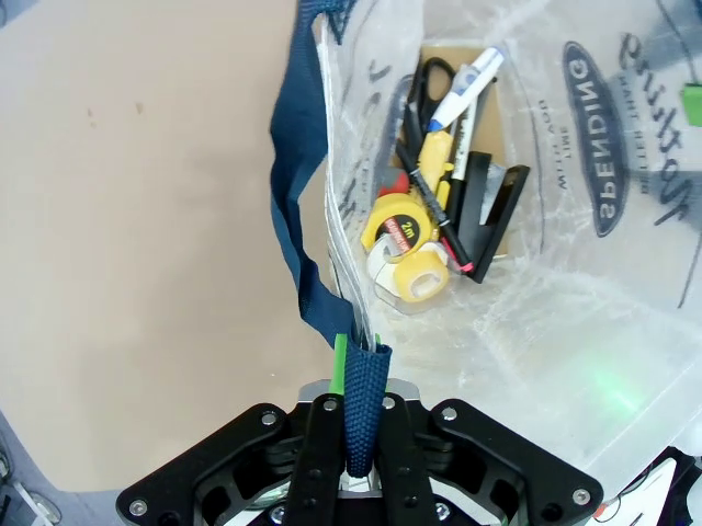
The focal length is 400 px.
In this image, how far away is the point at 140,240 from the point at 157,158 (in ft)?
0.27

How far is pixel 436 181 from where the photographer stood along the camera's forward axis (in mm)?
332

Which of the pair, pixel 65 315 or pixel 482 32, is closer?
pixel 482 32

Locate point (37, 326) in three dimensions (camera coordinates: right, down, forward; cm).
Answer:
(-35.8, 6.6, 35.3)

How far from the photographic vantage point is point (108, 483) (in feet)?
1.35

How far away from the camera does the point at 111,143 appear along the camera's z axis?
1.059 ft

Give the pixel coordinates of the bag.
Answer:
(570,275)

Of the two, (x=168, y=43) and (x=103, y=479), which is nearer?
(x=168, y=43)

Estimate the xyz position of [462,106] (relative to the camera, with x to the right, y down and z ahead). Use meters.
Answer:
(0.098, -0.142, 0.321)

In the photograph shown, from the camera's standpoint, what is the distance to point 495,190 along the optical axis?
0.33 metres

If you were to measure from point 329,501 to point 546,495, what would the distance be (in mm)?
50

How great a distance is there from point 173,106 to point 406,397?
332mm

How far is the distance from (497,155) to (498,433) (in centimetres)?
32.9

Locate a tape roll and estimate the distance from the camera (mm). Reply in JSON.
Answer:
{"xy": [408, 277], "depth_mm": 340}

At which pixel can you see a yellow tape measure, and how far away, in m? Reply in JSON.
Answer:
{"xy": [406, 229], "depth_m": 0.331}

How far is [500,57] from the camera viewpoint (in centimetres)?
32.2

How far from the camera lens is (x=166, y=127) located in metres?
0.33

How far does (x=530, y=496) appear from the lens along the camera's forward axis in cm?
7.5

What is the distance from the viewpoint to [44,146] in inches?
12.27

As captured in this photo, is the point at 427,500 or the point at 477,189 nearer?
the point at 427,500
